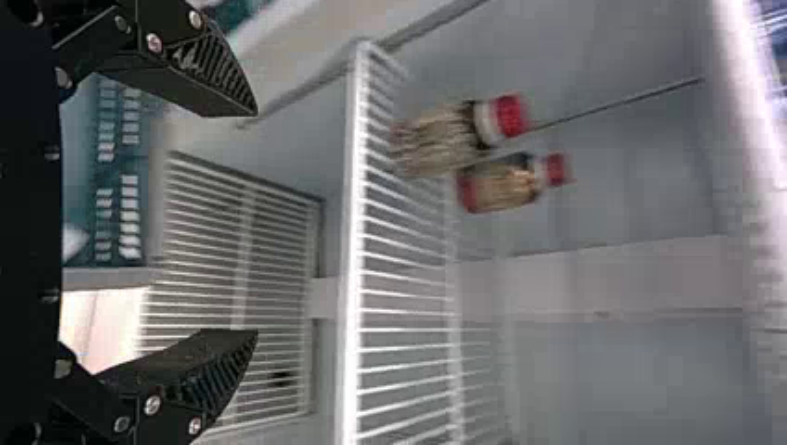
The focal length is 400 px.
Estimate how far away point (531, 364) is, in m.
0.585
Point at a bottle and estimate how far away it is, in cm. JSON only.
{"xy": [444, 139], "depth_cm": 37.8}
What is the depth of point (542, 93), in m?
0.526
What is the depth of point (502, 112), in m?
0.359
